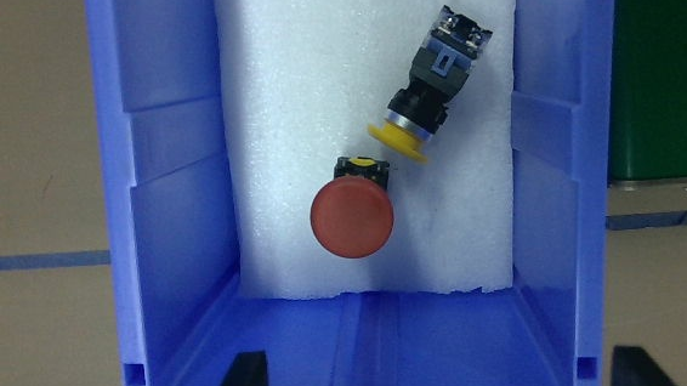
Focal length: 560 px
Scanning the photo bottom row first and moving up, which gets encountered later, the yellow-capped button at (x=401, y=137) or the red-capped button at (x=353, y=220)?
the yellow-capped button
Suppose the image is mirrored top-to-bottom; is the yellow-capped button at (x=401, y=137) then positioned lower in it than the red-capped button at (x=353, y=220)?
yes
